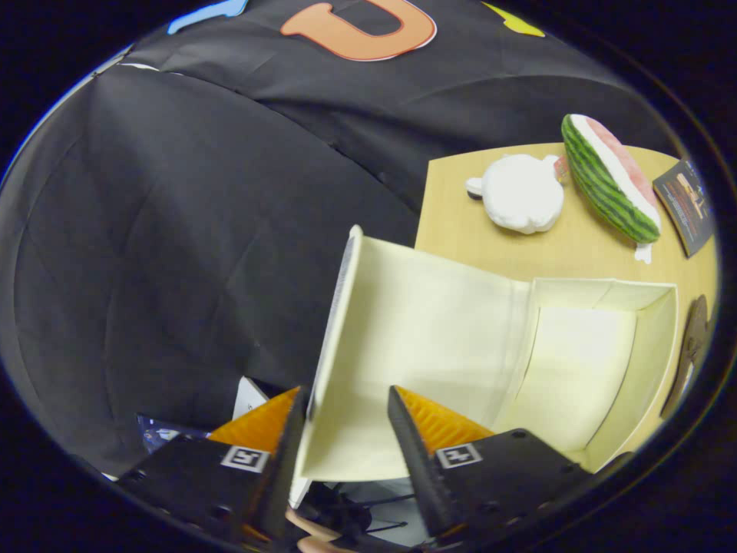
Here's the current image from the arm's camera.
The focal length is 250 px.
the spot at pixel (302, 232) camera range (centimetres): 79
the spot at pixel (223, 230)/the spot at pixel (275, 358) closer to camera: spot at pixel (223, 230)
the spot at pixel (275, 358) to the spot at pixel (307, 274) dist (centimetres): 40
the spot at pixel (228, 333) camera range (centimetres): 74
